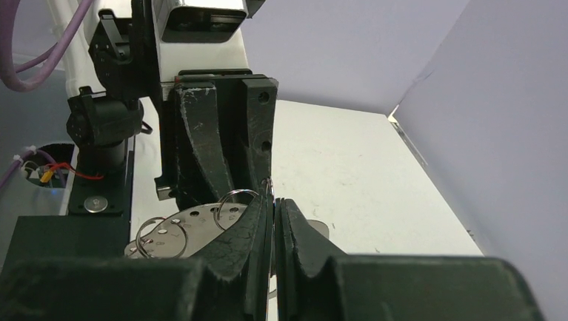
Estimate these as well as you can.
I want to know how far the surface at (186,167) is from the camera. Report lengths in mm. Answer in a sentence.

From the lens, the surface at (186,167) is about 209 mm away.

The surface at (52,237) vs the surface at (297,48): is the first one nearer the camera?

yes

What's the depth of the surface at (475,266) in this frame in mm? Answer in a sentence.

In camera coordinates, the surface at (475,266) has a depth of 33 mm.

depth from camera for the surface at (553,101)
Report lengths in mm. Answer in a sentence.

The range from the camera to the surface at (553,101) is 625 mm.

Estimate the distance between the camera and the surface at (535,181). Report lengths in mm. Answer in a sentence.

In this image, the depth of the surface at (535,181) is roughly 650 mm.

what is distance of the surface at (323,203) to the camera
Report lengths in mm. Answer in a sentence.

In this image, the depth of the surface at (323,203) is roughly 632 mm.

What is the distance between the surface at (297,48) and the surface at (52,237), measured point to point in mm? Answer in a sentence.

The estimated distance from the surface at (52,237) to the surface at (297,48) is 614 mm.

